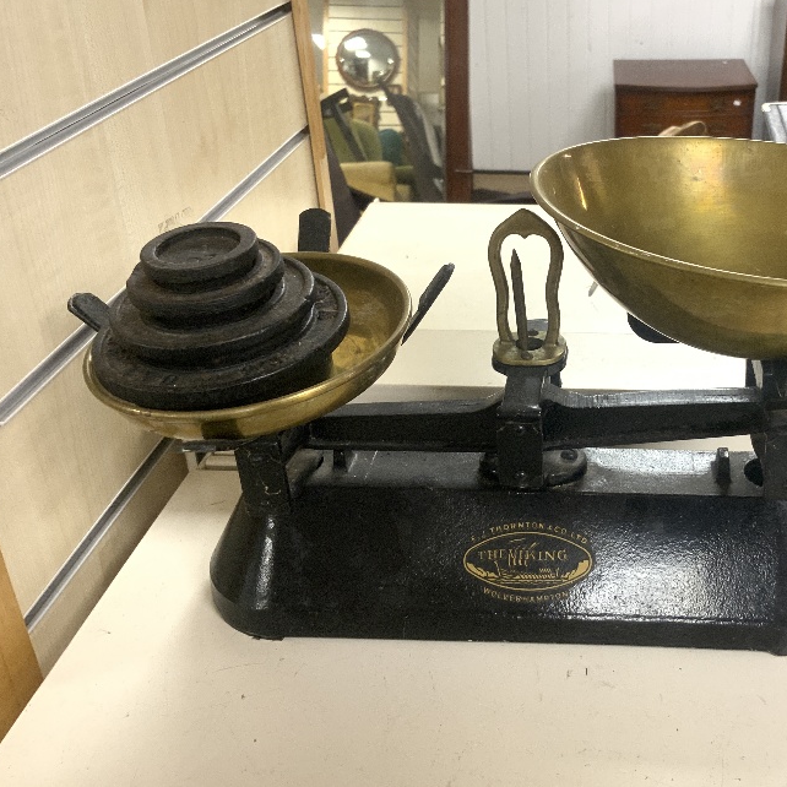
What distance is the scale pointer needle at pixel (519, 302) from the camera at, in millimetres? 731 millimetres
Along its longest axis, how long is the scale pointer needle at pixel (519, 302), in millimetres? 53 millimetres
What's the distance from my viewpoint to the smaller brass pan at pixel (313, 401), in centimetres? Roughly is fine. 66 centimetres
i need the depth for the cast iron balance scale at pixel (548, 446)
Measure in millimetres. 734 millimetres
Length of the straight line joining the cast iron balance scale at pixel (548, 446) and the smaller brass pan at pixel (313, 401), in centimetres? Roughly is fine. 13 centimetres
